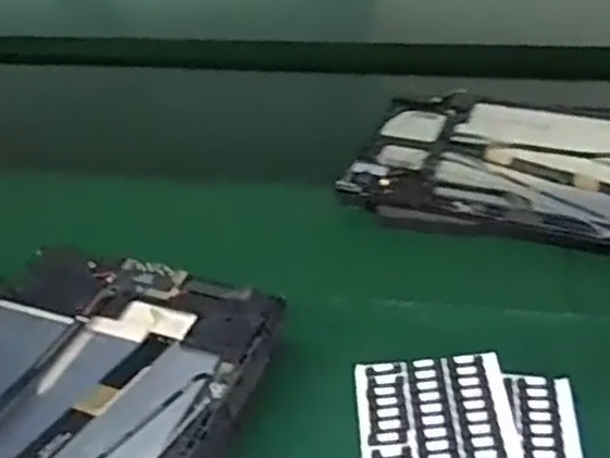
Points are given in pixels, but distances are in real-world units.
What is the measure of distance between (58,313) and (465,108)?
339 millimetres

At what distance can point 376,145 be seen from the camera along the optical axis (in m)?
0.536

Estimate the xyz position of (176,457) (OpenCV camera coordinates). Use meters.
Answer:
(-0.051, 0.092, 0.309)

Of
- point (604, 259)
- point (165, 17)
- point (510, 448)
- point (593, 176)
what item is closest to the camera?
point (510, 448)

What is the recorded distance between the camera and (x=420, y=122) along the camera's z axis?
1.820 feet

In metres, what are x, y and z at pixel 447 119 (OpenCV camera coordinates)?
(0.110, -0.085, 0.556)

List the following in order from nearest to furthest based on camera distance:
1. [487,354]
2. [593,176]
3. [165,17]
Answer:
1. [487,354]
2. [593,176]
3. [165,17]

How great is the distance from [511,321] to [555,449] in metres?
0.077

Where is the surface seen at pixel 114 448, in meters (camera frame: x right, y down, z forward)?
(-0.078, 0.091, 0.318)

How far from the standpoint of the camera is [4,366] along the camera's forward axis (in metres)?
0.362

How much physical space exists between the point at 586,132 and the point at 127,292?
34.8cm

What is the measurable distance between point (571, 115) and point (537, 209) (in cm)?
12.6

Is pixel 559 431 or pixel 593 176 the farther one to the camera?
pixel 593 176

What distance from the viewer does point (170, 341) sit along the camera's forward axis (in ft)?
1.171

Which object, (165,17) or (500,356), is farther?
(165,17)

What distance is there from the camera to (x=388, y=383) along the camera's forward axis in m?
0.373

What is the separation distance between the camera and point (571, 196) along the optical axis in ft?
1.540

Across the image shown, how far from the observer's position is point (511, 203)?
470mm

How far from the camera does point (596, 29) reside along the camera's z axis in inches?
47.79

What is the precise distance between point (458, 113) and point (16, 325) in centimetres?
34.5

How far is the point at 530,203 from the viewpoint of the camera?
0.468m

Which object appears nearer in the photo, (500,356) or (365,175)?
(500,356)

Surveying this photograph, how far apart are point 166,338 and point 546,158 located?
30.0 centimetres
